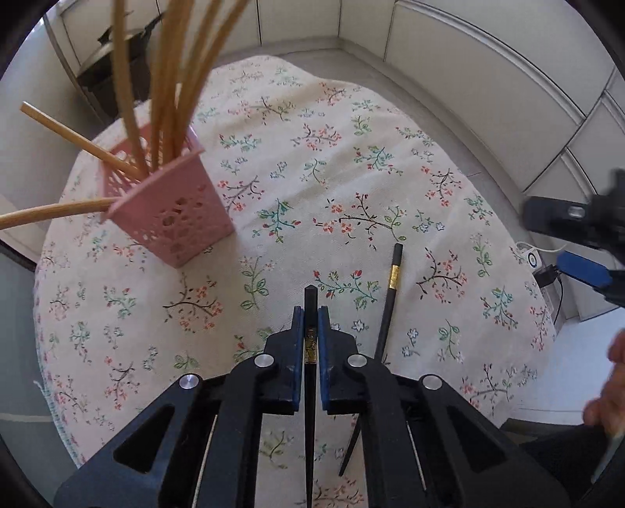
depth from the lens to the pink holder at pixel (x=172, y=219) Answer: Looks like 14.4 centimetres.
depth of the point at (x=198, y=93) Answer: Looks like 9.4 centimetres.
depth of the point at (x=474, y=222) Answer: Looks like 21.1 centimetres.
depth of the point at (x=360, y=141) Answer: Looks like 24.6 centimetres.
